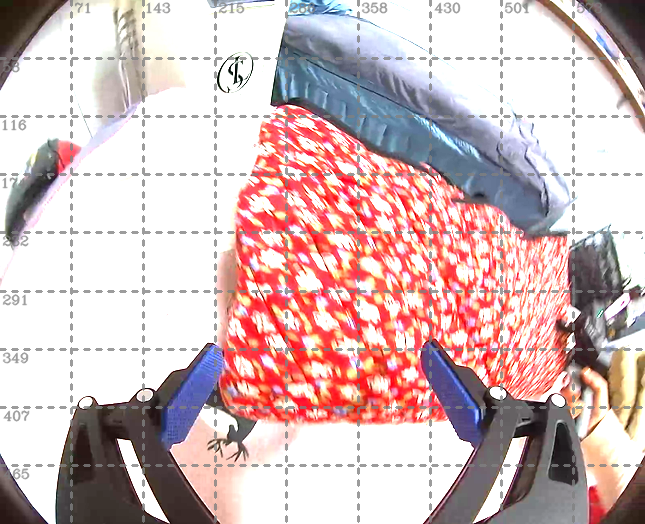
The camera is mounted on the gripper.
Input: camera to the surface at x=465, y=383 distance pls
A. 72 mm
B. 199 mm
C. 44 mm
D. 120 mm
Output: A
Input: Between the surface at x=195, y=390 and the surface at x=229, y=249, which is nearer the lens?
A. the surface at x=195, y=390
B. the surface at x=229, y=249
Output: A
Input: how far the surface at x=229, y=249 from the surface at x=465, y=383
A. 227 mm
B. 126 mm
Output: A
